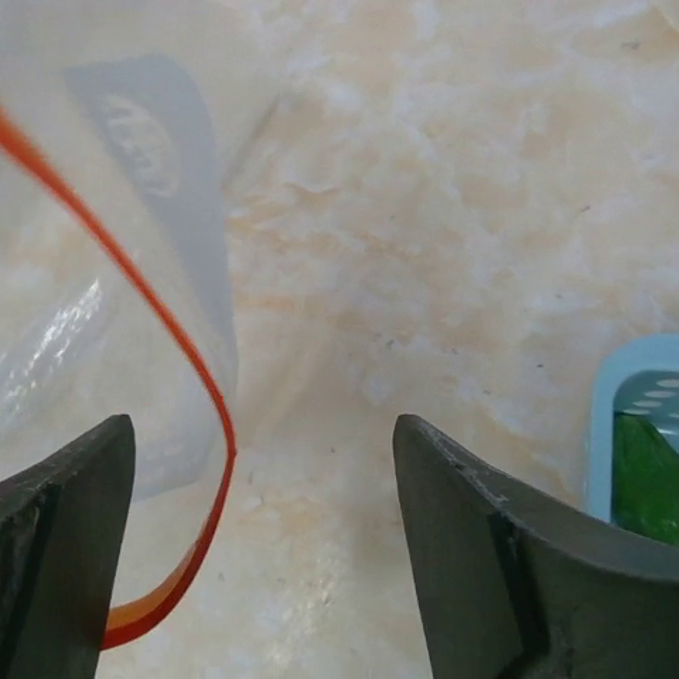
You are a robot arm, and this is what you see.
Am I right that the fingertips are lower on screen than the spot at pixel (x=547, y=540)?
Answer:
no
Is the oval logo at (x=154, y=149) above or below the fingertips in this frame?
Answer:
above
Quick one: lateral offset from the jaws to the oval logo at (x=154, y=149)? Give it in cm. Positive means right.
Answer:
-6.6
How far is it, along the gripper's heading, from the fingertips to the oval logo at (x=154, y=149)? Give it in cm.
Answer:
22.2
